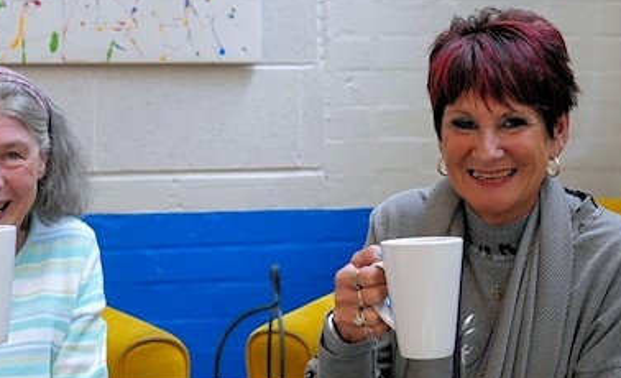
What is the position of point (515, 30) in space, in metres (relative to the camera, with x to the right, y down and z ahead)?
(0.32, -0.25, 1.81)

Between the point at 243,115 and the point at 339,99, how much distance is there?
0.26 meters

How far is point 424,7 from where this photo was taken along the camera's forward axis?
3.03 metres

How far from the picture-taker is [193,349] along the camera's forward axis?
2849 millimetres

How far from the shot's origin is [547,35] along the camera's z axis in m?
1.82

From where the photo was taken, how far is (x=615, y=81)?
3196mm

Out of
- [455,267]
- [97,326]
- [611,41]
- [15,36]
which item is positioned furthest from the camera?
[611,41]

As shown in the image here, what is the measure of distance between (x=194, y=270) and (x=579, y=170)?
1.12 m

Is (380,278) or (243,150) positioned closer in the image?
(380,278)

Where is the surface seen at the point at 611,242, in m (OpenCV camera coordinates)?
(0.46, 0.08, 1.77)

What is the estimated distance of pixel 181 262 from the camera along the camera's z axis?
2819 millimetres

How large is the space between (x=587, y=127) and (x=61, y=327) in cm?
188

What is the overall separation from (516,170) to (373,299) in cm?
46

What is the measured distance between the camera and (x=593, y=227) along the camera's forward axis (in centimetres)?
181

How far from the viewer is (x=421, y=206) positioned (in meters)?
1.95

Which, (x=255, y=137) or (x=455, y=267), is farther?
(x=255, y=137)

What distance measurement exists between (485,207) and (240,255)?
116 cm

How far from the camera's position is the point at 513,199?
70.4 inches

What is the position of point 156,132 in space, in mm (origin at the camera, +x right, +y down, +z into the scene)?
(-380, -141, 2802)

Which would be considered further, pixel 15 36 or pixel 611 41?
pixel 611 41

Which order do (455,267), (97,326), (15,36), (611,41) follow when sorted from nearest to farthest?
(455,267), (97,326), (15,36), (611,41)

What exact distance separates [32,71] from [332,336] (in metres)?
1.40

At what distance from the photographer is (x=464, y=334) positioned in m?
1.79
